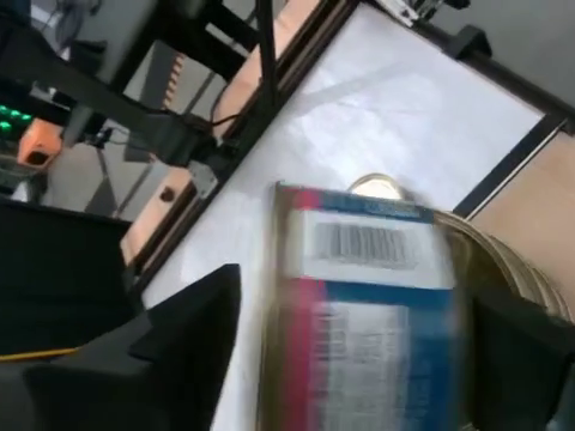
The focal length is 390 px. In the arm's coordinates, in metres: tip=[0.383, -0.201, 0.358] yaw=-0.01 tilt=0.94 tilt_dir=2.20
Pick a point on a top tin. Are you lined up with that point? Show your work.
Top tin: pixel (365, 298)
Going straight down, the gripper lands at: (338, 286)
Error right in the picture ≈ 0.019 m
Error up in the picture ≈ -0.008 m
Picture right, in the arm's axes = (cos(yaw), sin(yaw)) = (cos(-0.01), sin(-0.01)) = (1.000, -0.010)
Picture up, in the arm's axes = (-sin(yaw), cos(yaw)) = (0.010, 1.000)
Move = error right * picture right + error up * picture up = 0.019 * (1.000, -0.010) + (-0.008) * (0.010, 1.000) = (0.019, -0.008) m
New position = tip + move = (0.383, -0.201) + (0.019, -0.008) = (0.402, -0.209) m
Distance to move = sqrt(0.019^2 + (-0.008)^2) = 0.021 m
Lined up (within 0.02 m)? 0.021 >= 0.02, so no
